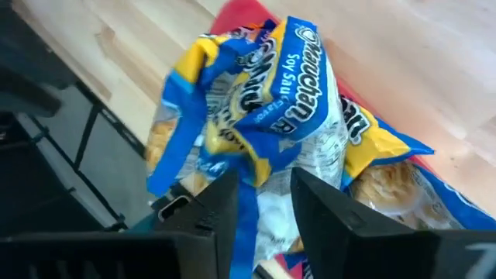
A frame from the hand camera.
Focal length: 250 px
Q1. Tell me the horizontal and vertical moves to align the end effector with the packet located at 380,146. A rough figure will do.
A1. Translate 5 cm to the right and 1 cm up.

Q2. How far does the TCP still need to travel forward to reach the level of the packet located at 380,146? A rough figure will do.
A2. 1 cm ahead.

